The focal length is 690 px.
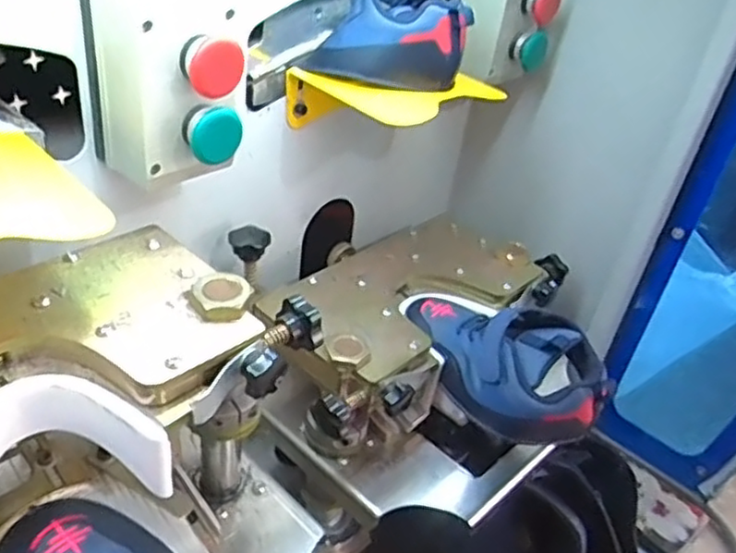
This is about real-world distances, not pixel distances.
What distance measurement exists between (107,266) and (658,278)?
23.79 inches

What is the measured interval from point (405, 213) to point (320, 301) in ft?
0.791

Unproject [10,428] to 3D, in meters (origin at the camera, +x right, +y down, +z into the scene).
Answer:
(-0.196, 0.083, 0.364)

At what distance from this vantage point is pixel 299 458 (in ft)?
2.020

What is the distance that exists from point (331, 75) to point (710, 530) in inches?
24.94

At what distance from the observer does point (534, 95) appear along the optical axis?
2.589 feet

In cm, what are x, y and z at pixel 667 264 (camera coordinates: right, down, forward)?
(32.3, -1.4, 76.6)

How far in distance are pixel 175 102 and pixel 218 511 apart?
0.949 ft

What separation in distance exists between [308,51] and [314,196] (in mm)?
153

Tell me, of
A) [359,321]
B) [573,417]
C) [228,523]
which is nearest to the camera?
[228,523]

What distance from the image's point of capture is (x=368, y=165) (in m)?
0.736

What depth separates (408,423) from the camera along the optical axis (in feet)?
2.073

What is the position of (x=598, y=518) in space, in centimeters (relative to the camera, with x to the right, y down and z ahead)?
(21.5, 22.6, 65.7)

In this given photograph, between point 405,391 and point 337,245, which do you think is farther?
point 337,245

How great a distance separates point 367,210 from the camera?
30.08 inches

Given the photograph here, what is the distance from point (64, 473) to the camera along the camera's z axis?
1.480 ft

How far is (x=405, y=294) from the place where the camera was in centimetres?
69.1

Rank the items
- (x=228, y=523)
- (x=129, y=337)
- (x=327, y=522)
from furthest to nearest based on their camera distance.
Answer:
(x=327, y=522), (x=228, y=523), (x=129, y=337)

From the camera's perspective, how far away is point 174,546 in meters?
0.442

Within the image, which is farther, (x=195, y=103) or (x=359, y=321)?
(x=359, y=321)

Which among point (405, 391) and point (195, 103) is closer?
point (195, 103)

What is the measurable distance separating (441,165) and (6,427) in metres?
0.581

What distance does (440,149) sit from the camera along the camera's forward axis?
802 mm
